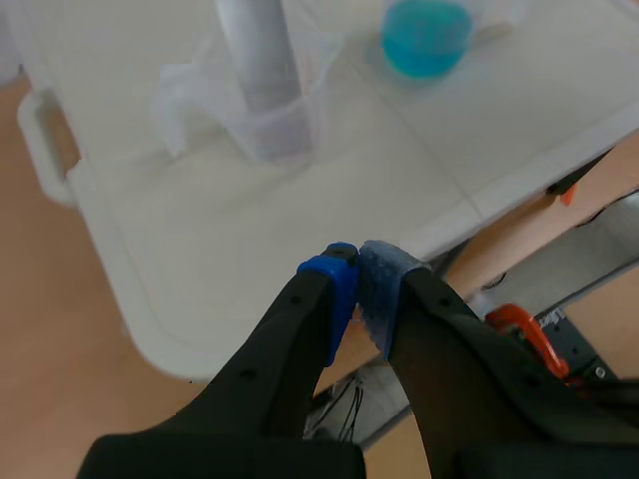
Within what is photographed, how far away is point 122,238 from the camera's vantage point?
0.304 m

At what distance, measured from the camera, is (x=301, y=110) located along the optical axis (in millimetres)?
283

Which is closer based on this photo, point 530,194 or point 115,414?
point 530,194

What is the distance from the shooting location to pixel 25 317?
527 mm

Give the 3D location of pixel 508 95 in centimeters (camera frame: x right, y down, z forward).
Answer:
(16.4, -13.5, 34.3)

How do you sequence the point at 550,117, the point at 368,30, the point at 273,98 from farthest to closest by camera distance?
the point at 368,30
the point at 550,117
the point at 273,98

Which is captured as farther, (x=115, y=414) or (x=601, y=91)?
(x=115, y=414)

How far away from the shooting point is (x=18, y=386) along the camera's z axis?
1.620ft

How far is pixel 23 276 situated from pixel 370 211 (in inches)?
20.65

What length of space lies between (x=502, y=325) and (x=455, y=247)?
18.6 centimetres

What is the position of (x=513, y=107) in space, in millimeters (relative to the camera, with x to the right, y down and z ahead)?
(166, -122, 338)

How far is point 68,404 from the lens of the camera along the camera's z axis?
484mm

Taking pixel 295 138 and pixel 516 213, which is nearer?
pixel 295 138

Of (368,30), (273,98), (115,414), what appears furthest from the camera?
(115,414)

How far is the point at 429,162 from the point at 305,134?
0.342 feet

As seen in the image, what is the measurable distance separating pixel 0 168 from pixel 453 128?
681 mm

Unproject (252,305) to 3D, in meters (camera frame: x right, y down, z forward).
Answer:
(-0.051, 0.042, 0.285)

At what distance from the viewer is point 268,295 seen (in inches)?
11.31

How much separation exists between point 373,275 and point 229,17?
22.8cm

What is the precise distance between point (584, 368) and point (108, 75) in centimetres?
59.3

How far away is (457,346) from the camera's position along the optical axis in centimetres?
7.9

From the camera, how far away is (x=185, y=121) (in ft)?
1.134

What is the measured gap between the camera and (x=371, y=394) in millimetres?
990
